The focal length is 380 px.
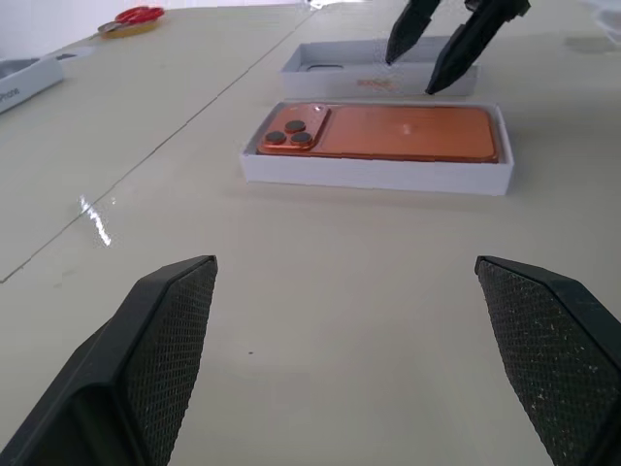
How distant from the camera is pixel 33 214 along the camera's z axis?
0.274 meters

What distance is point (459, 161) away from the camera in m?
0.232

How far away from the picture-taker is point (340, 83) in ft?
1.183

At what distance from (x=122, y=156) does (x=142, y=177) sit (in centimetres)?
4.8

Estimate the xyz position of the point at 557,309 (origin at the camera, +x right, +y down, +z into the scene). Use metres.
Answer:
(0.045, 0.014, 0.070)

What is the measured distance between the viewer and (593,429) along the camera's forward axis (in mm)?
61

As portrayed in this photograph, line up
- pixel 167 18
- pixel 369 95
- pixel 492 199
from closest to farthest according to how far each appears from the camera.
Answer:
pixel 492 199 < pixel 369 95 < pixel 167 18

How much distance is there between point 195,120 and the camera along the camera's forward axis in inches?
14.17

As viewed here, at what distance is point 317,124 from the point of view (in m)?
0.277

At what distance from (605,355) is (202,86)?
0.448 metres

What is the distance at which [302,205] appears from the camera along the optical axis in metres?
0.245

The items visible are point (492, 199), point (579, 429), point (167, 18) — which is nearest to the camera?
point (579, 429)

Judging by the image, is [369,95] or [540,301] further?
[369,95]

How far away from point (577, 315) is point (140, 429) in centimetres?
7.6

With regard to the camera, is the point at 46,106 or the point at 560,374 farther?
the point at 46,106

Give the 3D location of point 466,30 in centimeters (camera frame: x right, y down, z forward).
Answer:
(11.1, -14.7, 27.2)

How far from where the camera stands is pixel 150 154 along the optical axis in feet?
1.055

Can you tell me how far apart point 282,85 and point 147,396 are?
35.6cm

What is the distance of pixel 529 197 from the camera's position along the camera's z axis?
8.80 inches

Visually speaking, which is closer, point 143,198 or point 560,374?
point 560,374

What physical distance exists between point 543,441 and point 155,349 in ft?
0.248

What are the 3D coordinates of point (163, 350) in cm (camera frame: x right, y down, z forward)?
(-2.6, 2.1, 6.9)

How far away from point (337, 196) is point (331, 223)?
1.11 inches
